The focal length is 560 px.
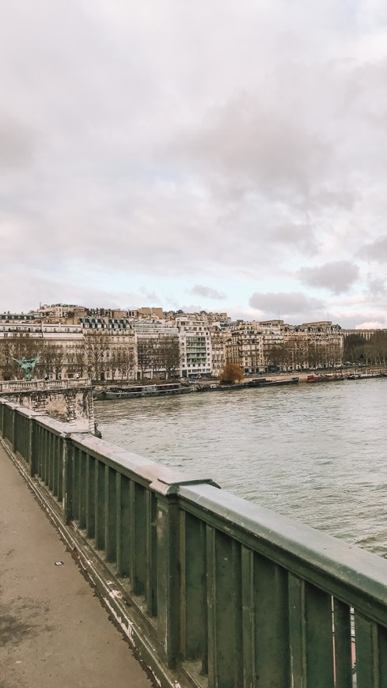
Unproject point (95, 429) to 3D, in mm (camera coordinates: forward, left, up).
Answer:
(37031, 6543, -5672)

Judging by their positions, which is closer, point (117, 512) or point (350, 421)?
point (117, 512)

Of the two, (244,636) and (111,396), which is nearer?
(244,636)

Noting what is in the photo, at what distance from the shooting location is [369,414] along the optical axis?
4069 centimetres

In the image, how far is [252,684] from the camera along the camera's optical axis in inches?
78.0

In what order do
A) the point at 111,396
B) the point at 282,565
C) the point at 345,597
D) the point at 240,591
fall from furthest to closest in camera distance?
1. the point at 111,396
2. the point at 240,591
3. the point at 282,565
4. the point at 345,597

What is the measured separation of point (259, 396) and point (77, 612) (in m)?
66.2

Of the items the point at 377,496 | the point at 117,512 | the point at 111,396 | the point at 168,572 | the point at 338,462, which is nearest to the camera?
the point at 168,572

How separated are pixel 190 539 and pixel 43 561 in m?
2.23

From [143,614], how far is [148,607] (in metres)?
0.04

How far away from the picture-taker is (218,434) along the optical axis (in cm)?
3291

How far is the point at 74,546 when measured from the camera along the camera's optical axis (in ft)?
14.4

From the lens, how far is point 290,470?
20.5 m

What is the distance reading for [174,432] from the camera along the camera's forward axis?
34750 mm

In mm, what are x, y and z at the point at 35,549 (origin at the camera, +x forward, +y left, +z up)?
(4492, 1280, -1661)

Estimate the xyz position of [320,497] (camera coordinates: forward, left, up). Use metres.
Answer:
(16.05, -3.66, -4.45)

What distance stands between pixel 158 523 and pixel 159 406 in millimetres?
57678

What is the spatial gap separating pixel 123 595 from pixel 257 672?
4.86ft

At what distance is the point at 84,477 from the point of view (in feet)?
14.9

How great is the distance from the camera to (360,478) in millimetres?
18609

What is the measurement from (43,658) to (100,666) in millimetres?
326

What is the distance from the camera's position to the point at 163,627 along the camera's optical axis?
8.57 ft

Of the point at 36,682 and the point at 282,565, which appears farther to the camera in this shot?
the point at 36,682
